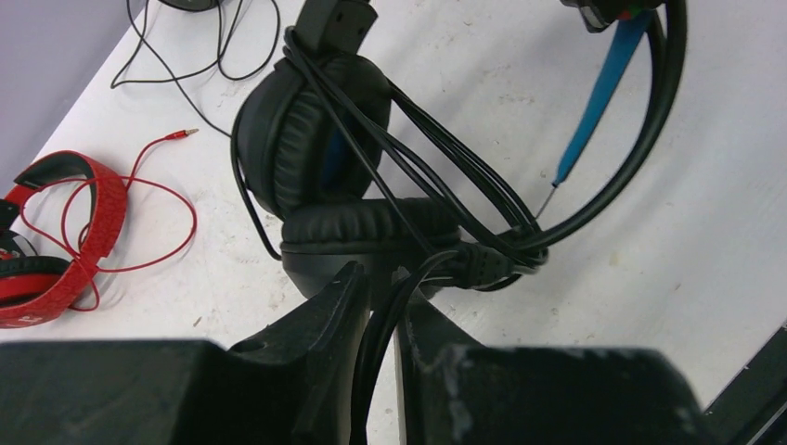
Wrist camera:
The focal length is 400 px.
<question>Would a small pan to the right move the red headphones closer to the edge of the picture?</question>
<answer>Yes</answer>
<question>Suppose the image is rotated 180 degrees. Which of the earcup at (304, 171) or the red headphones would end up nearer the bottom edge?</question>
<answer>The earcup</answer>
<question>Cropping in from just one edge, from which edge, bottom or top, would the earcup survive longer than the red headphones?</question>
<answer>Bottom</answer>
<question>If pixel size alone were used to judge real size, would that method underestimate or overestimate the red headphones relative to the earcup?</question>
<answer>Underestimate</answer>
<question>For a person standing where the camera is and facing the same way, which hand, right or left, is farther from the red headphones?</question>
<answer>Right</answer>
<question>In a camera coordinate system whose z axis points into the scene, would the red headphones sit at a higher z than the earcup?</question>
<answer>Yes</answer>
